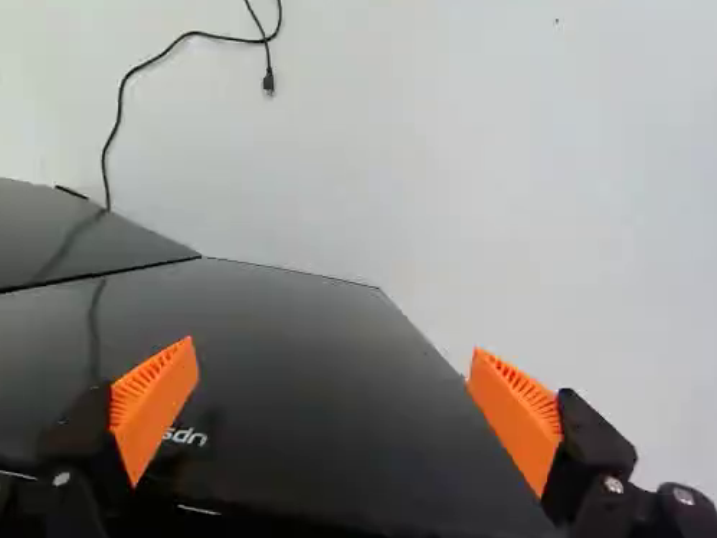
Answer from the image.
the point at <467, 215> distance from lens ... 943 mm
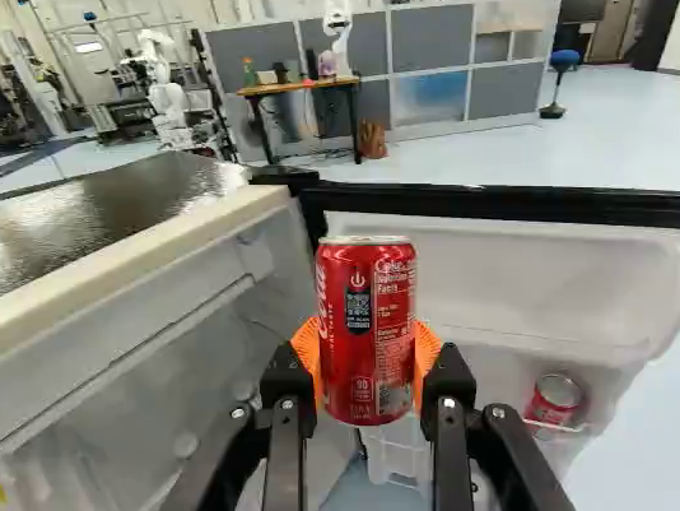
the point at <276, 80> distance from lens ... 3105 mm
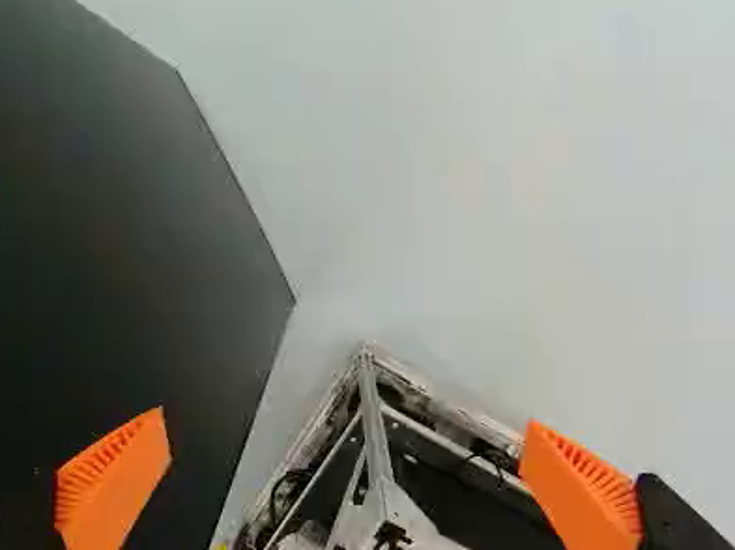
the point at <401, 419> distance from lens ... 641 mm
